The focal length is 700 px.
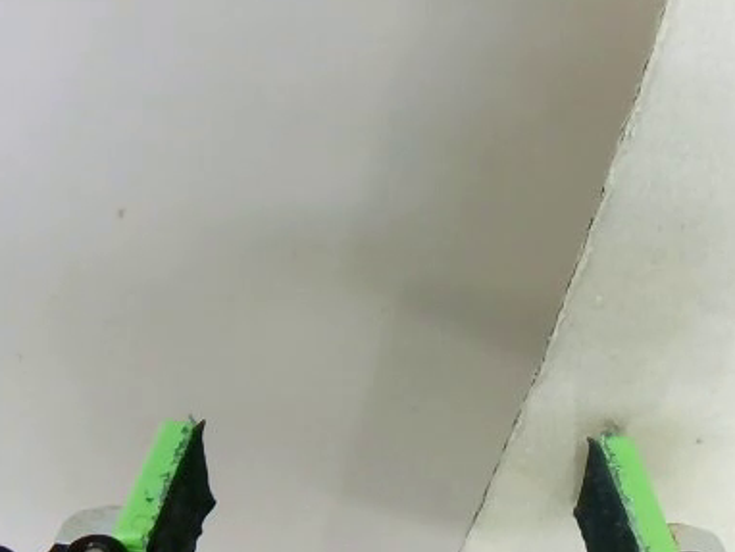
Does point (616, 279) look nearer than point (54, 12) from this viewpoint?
Yes

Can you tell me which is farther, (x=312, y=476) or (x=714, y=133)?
(x=312, y=476)

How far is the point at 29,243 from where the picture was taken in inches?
11.52

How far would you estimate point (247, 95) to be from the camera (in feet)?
0.85

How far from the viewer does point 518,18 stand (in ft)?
0.78

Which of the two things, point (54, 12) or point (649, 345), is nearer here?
point (649, 345)

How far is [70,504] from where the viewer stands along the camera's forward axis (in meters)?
0.33

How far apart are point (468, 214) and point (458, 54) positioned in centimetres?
5.9

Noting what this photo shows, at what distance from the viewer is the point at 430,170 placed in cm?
25.6

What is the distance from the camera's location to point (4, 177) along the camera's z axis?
0.29 meters

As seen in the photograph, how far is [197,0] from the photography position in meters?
0.25

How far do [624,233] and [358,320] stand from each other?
158mm

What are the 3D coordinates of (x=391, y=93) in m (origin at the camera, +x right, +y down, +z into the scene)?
(0.009, -0.067, 0.251)

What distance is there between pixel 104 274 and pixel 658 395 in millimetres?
234

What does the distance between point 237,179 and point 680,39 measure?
0.19 m

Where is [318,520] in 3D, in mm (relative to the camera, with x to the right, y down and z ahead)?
(-22, 111, 305)

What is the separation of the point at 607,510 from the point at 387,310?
0.529 feet

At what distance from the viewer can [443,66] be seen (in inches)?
9.65

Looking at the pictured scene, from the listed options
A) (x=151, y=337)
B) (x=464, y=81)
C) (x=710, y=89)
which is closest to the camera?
(x=710, y=89)

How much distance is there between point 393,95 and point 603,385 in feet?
0.49

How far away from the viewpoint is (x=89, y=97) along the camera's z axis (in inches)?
10.64

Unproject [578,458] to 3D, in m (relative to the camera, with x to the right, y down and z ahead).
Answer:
(0.045, 0.039, 0.142)

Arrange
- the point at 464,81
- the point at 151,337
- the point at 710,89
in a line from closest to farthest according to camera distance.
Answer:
1. the point at 710,89
2. the point at 464,81
3. the point at 151,337
